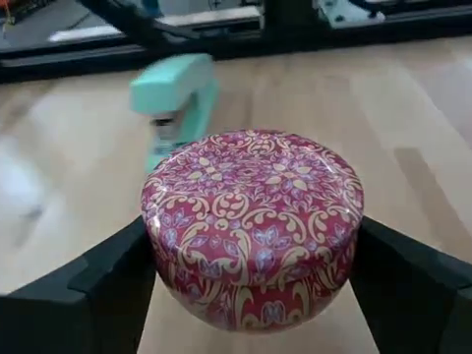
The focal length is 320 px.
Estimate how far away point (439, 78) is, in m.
0.247
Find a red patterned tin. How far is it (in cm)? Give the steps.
Location: (253, 221)
Edge pixels: (147, 231), (357, 231)
Span in pixels = 357 - 147 = 210 px
Physical span ≈ 5.3 cm
Depth = focal length * physical span / span in pixels = 320 * 5.3 / 210 = 8.1 cm
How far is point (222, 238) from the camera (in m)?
0.076
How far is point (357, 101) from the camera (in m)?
0.237
